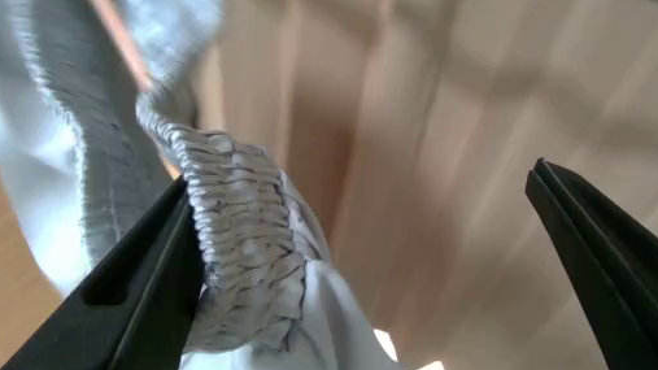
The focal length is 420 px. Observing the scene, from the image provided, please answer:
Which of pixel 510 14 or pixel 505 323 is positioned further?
pixel 505 323

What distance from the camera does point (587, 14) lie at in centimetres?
40.9

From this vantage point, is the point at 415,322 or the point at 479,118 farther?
the point at 415,322

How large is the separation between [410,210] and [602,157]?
0.303 m

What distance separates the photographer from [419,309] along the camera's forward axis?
91.1 centimetres

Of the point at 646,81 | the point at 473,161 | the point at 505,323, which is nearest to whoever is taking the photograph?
the point at 646,81

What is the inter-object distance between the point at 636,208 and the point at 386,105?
0.355 meters

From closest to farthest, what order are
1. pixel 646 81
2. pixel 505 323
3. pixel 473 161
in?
pixel 646 81, pixel 473 161, pixel 505 323

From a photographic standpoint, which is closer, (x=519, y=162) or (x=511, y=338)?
(x=519, y=162)

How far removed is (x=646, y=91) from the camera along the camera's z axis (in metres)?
0.430

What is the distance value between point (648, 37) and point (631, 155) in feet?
0.480

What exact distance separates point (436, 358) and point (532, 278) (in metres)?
0.438

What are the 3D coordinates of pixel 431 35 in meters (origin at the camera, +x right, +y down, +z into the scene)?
(0.122, -0.178, 0.498)

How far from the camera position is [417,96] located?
56.1cm

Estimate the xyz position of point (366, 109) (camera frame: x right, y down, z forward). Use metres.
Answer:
(0.056, -0.110, 0.615)

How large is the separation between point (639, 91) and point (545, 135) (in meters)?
0.108

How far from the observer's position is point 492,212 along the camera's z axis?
63.6 centimetres

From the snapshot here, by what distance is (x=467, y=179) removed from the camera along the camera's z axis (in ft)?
2.018

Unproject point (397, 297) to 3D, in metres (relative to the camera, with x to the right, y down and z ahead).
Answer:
(0.153, 0.250, 0.921)

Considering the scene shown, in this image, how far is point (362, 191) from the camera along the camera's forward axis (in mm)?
734

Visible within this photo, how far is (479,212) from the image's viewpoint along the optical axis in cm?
64.9

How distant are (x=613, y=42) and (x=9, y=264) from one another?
1.510 metres

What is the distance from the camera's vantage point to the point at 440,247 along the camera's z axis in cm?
74.6
